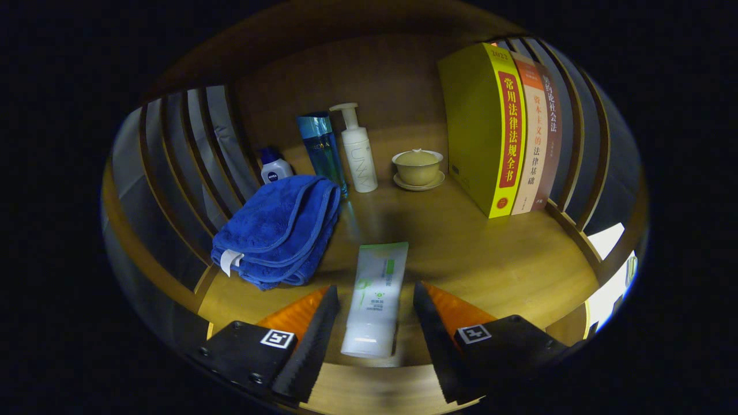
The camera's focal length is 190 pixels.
The Euclidean distance from the folded blue towel @ (279, 230) to the wooden countertop @ (490, 253) measures 235 millimetres.
Between the folded blue towel @ (279, 230) and the saucer @ (419, 187), the one that comes first in depth is the folded blue towel.
Checking the tall blue bottle @ (320, 148) against the wooden countertop @ (490, 253), the one with less depth is the wooden countertop.
As far as I can tell, pixel (273, 225) is 192 millimetres from the camera.
In camera coordinates, pixel (462, 228) has a depth of 226 millimetres.
In camera coordinates, the white pump bottle @ (358, 154) has a depth of 304 millimetres.
